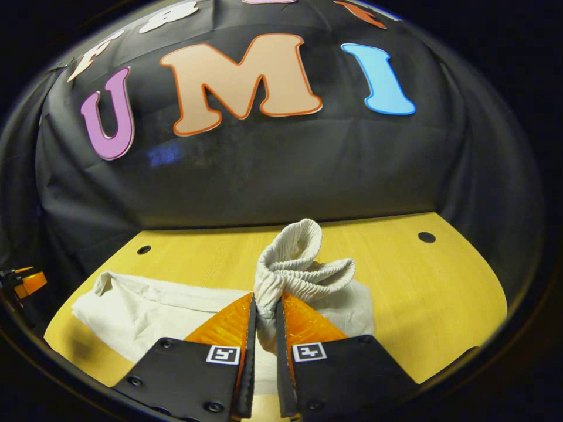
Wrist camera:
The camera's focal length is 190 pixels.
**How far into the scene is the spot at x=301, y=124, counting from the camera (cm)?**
About 40.1 cm

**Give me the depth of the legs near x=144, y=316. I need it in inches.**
About 9.8 in

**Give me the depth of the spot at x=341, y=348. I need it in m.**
About 0.059 m

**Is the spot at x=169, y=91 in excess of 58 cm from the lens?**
No

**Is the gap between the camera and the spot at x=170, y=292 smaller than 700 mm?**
Yes

